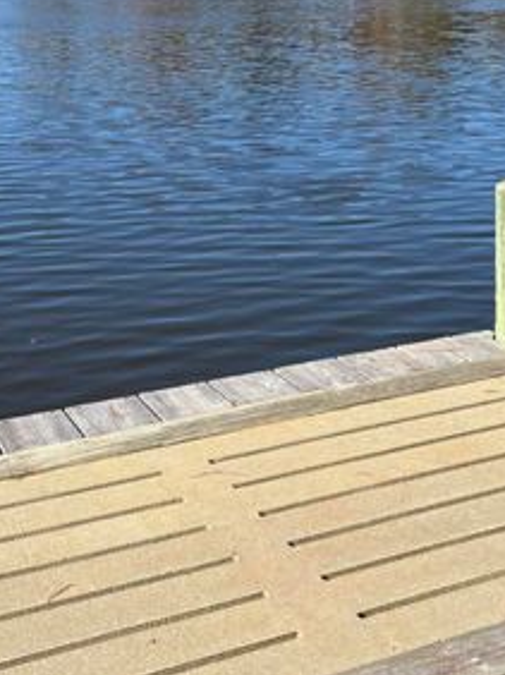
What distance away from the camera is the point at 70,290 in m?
8.88

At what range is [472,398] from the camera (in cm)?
500

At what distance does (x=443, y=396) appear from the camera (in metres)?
5.04

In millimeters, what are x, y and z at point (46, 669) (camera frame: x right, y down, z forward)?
(-543, 867, 3269)

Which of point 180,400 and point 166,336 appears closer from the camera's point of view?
point 180,400

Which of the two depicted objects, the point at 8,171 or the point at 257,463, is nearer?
the point at 257,463

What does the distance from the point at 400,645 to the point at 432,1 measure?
39414 mm

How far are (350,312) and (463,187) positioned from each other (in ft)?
13.7

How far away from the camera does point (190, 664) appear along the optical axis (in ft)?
10.7

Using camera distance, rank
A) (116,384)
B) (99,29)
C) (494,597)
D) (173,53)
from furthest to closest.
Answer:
1. (99,29)
2. (173,53)
3. (116,384)
4. (494,597)

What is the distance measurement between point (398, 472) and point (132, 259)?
560 centimetres

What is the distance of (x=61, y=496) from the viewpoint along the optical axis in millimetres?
4255

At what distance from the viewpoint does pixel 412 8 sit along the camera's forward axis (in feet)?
120

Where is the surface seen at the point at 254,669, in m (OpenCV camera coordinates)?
(0.01, 0.87, 3.27)

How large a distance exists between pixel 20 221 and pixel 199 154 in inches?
132

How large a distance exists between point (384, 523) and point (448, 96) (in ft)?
49.6

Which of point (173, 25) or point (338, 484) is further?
point (173, 25)

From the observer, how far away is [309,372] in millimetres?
5251

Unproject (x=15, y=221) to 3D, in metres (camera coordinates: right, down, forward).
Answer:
(-2.20, -1.08, 10.90)

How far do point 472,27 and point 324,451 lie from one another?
2778 centimetres

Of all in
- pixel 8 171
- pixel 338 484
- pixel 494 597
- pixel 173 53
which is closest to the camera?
pixel 494 597

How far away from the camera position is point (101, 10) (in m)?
35.3

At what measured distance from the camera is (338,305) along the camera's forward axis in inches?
335
